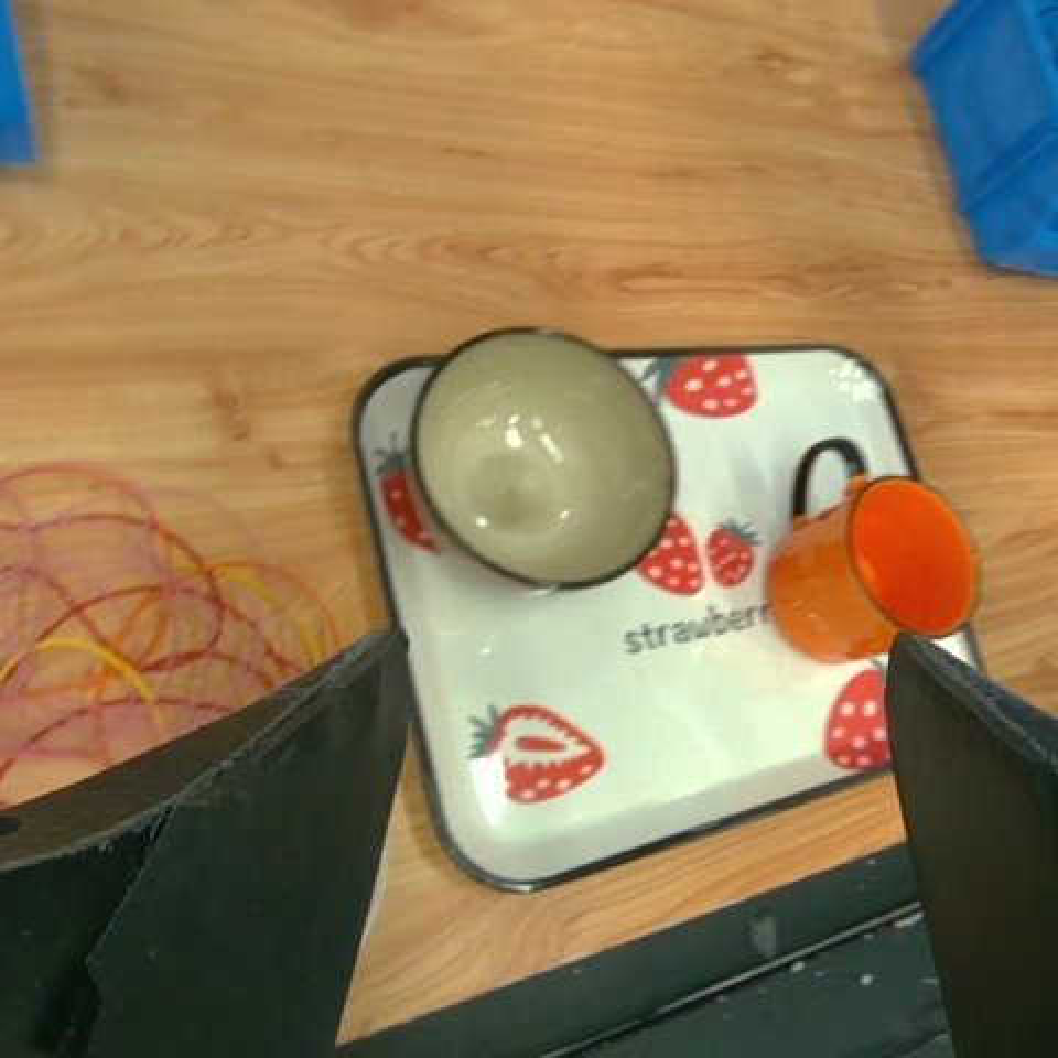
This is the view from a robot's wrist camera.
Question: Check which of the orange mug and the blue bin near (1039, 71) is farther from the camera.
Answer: the blue bin

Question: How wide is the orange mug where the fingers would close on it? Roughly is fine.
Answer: approx. 0.11 m

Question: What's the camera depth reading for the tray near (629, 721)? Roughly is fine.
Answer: approx. 0.49 m

